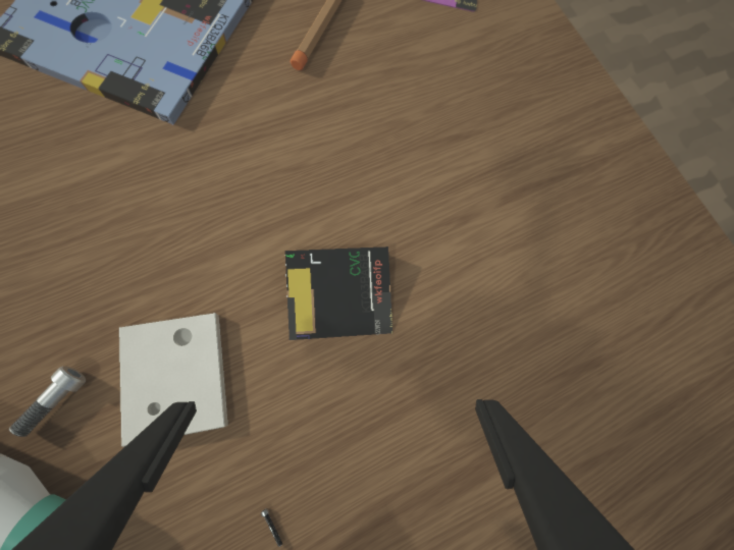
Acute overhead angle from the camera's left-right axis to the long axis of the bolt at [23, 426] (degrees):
54°
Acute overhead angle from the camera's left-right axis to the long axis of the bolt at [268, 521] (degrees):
60°
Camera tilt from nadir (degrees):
16°
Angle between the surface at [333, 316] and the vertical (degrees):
75°
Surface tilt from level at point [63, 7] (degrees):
1°
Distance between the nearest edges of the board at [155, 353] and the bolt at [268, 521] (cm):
5.1 cm
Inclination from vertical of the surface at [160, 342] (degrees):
90°
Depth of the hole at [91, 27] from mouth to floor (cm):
0.6 cm
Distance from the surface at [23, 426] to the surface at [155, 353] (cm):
7.3 cm
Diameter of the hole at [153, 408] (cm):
0.7 cm
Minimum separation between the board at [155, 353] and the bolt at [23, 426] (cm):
2.0 cm
